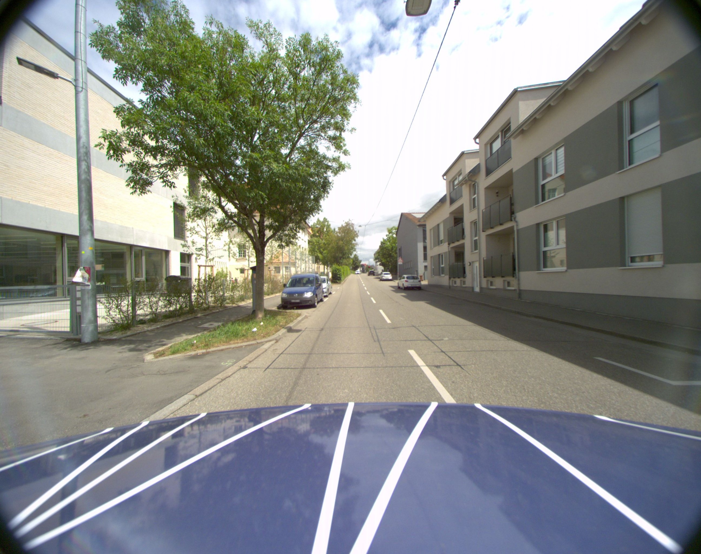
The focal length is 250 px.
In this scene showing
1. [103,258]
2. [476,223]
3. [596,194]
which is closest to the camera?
[596,194]

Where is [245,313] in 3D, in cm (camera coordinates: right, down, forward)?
(-468, 150, 1082)

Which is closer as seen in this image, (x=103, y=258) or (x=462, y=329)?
(x=462, y=329)

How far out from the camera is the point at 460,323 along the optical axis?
27.2 ft

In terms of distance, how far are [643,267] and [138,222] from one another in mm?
22520

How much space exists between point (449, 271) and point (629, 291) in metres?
14.2

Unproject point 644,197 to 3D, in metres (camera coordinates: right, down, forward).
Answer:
(8.27, -2.31, 6.96)

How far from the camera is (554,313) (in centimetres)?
904

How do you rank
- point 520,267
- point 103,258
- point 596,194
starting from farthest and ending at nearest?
point 103,258
point 520,267
point 596,194

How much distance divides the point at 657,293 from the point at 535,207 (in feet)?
18.5

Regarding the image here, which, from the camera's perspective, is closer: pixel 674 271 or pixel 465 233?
pixel 674 271

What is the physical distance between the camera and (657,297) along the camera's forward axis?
6.57m

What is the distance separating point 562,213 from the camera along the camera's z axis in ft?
31.1

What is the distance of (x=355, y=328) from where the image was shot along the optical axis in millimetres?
7882

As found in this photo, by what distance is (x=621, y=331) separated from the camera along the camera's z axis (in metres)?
6.47

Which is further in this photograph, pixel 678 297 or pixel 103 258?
pixel 103 258

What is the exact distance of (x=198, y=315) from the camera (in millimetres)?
9817

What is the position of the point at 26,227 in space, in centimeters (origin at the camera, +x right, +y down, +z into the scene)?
(-1273, -205, 963)

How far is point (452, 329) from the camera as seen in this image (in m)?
7.46

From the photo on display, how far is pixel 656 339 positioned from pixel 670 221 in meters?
3.04

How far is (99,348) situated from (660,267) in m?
14.4

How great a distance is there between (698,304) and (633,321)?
5.01ft

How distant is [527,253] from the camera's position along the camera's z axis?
11.4 m
